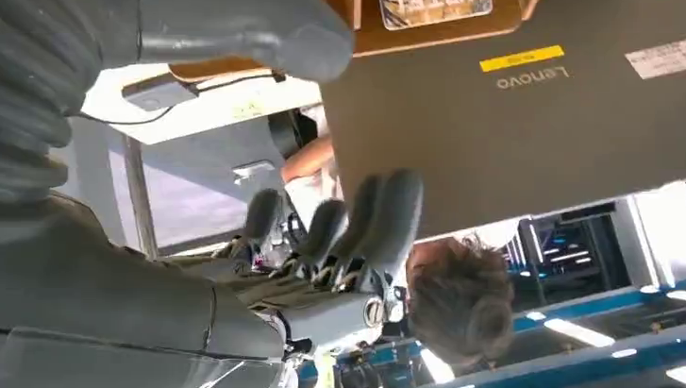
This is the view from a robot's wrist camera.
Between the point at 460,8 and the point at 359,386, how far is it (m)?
2.130 metres.
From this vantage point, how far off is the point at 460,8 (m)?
0.198 metres.
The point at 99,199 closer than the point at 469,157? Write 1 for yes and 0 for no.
0
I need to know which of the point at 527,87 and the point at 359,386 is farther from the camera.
The point at 359,386.
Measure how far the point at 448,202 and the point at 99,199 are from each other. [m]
1.455 metres.
